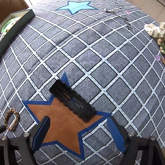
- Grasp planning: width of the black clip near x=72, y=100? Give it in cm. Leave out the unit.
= 2.8
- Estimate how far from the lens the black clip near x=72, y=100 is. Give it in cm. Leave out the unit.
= 13.9
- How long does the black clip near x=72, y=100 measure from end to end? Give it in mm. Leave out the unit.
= 85
